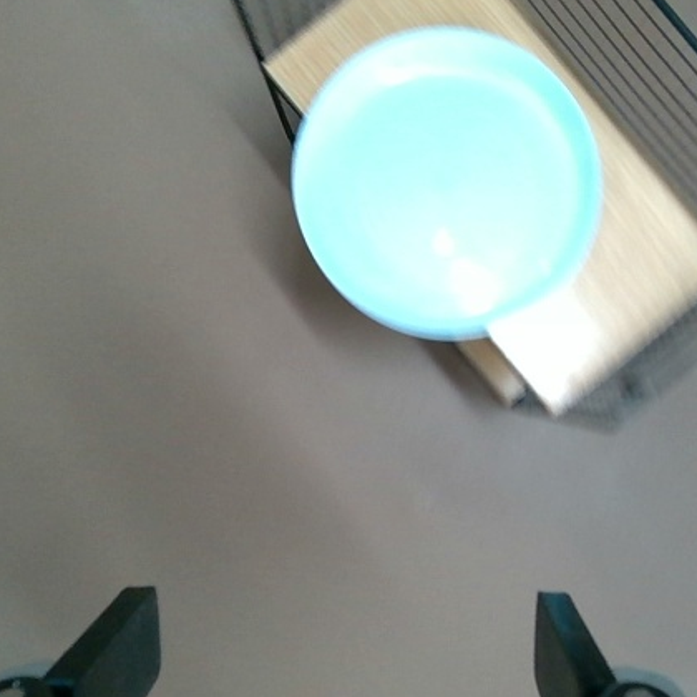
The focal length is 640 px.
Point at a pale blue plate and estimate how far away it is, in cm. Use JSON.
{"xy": [445, 181], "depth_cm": 39.0}
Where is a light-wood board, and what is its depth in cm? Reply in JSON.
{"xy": [658, 223], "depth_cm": 41.2}
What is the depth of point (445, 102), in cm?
38.6
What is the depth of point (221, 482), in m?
0.556
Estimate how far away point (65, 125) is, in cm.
55.6
